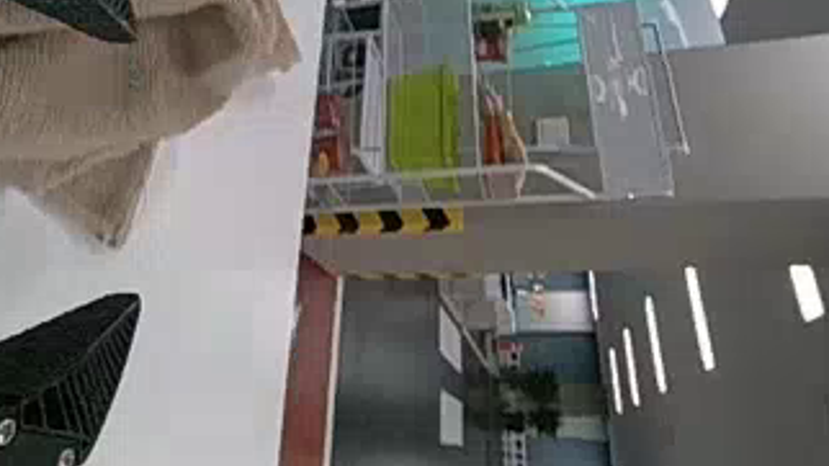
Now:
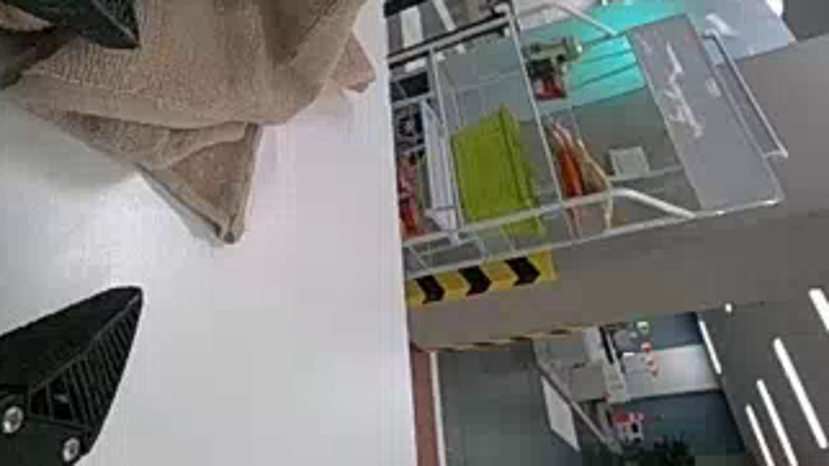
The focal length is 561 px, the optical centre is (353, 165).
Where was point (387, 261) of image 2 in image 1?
[287, 234]
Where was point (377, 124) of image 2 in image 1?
[299, 104]
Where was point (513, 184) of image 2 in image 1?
[439, 139]
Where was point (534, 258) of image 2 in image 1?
[447, 209]
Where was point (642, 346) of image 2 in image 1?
[535, 287]
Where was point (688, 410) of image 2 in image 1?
[563, 346]
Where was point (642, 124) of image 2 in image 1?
[569, 104]
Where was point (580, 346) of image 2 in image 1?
[479, 285]
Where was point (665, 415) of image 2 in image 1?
[542, 349]
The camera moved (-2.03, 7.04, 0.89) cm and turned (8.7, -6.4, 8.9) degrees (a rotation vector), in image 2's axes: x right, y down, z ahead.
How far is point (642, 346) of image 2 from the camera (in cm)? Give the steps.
Match in image 1: (535, 287)
Lens distortion: small
With the camera's turn undone = (535, 287) rotated by (-8.7, 6.4, -8.9) degrees = (642, 350)
Parallax in y = 350 − 346 = 4 px, too small to triangulate
Estimated depth ≈ 1130.1 cm
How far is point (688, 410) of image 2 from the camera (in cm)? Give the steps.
Match in image 1: (563, 346)
Lens distortion: small
With the camera's turn undone = (563, 346) rotated by (-8.7, 6.4, -8.9) degrees = (690, 414)
Parallax in y = 414 − 410 = 4 px, too small to triangulate
Estimated depth ≈ 1126.6 cm
